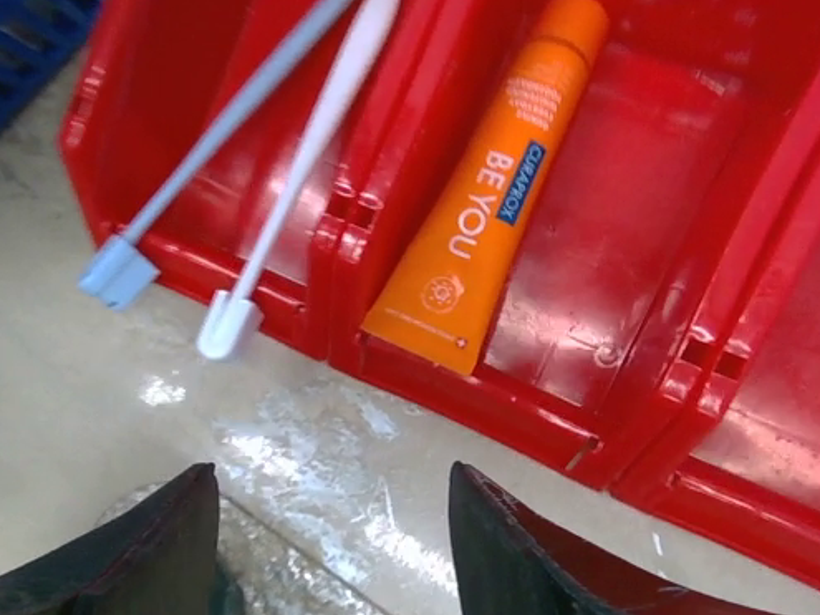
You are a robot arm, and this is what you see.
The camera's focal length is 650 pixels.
The orange toothpaste tube sits 247 millimeters from the camera.
The lateral move that lines the hand up with the orange toothpaste tube is 37 millimeters right.
The arm's lateral step to align the jaws with the white toothbrush at [234, 315] is 39 millimeters left.
Moving straight along its axis, the tool tip reaches the level of the white toothbrush at [234, 315] after 107 millimeters.
